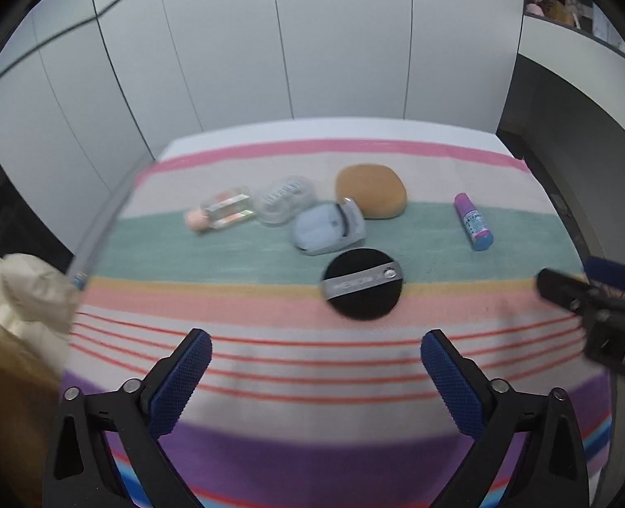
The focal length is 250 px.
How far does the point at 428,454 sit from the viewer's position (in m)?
0.105

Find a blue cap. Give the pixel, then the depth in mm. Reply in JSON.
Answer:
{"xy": [483, 242], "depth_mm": 178}

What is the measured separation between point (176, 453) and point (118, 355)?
0.317 ft

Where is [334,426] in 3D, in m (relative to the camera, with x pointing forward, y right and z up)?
(0.125, 0.013, -0.102)

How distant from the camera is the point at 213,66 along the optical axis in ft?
2.558

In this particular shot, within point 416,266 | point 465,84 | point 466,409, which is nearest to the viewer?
point 466,409

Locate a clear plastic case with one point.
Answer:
(282,200)

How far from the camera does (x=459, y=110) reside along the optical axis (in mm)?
788

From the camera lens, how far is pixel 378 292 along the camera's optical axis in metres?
0.162

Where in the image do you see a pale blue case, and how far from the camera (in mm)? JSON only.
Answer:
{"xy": [327, 227], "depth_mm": 190}

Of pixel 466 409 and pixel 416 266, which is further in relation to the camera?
pixel 416 266

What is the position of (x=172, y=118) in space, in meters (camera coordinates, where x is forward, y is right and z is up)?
(1.006, -0.712, 0.691)

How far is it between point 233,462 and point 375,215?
0.699ft

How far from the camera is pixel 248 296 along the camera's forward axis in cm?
18.0

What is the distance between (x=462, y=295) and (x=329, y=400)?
12.1cm

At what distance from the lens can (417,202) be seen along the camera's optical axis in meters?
0.220

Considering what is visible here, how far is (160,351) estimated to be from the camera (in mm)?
157

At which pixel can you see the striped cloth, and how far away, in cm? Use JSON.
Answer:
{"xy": [275, 453], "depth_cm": 11.6}

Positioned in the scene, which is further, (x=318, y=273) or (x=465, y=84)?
(x=465, y=84)

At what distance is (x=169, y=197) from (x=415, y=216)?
0.268 metres

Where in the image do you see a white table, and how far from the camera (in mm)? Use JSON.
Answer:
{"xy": [317, 128], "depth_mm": 310}

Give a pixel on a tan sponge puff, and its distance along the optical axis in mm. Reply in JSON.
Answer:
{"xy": [371, 190], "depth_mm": 210}

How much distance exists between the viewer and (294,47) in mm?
705
